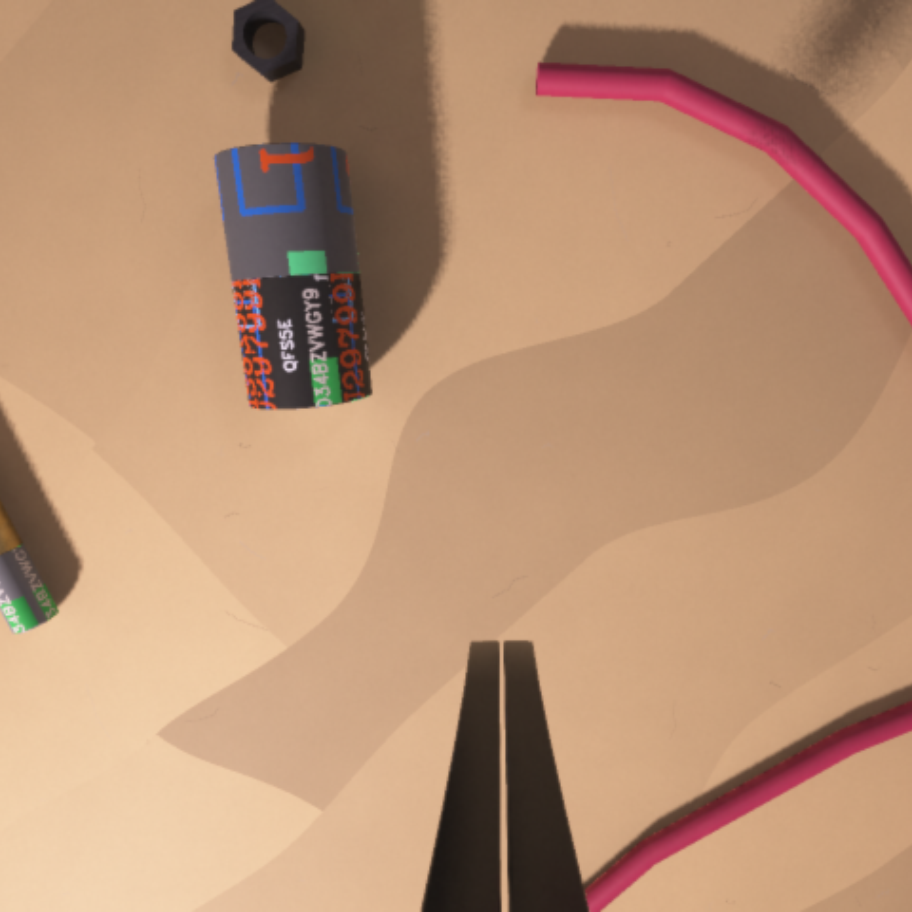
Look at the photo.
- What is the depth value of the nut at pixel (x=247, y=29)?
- 0.154 m
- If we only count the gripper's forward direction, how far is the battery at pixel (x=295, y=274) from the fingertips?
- 0.035 m
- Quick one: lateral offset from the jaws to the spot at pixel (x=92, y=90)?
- left by 0.087 m
